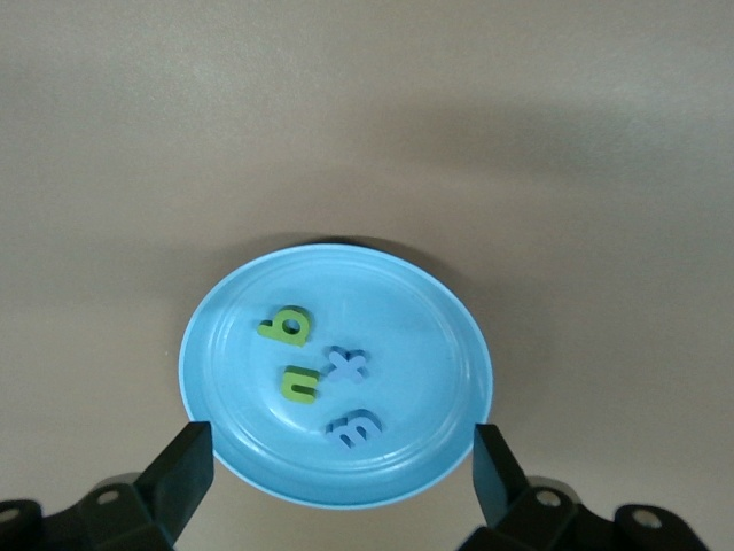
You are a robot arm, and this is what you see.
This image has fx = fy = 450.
Please identify which of the spot at (209, 52) and the spot at (246, 524) is nearest the camera.
Answer:
the spot at (209, 52)
Which of the spot at (103, 253) and the spot at (100, 425) is at the greater distance from the camera?
Answer:
the spot at (100, 425)
How far is the spot at (436, 153) from me, looking through this camera (centimetres)?
Answer:
25.5cm
Find the distance between the spot at (41, 528) and the camera. (in centimetres)
Answer:
9.9cm
the depth at the spot at (679, 61) (centimetres)?
Answer:
23.5cm
